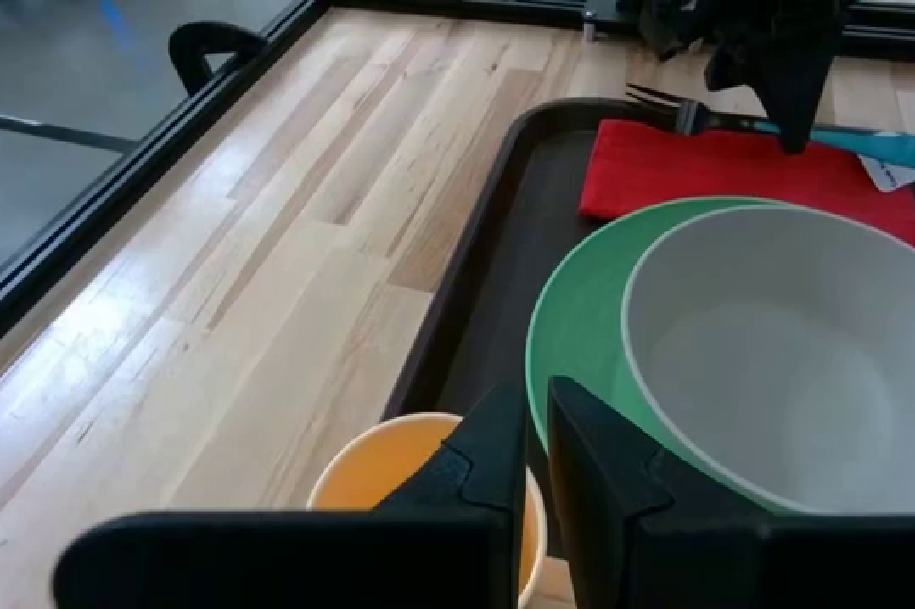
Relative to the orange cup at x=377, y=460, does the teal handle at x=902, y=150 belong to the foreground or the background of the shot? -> The background
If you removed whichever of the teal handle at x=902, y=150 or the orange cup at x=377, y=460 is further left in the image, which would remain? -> The teal handle
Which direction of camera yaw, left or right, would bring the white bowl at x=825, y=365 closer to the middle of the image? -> Right
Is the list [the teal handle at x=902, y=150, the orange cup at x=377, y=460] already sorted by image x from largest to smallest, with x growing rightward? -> Yes
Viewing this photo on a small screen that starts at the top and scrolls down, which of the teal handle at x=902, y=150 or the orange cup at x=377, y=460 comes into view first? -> The teal handle
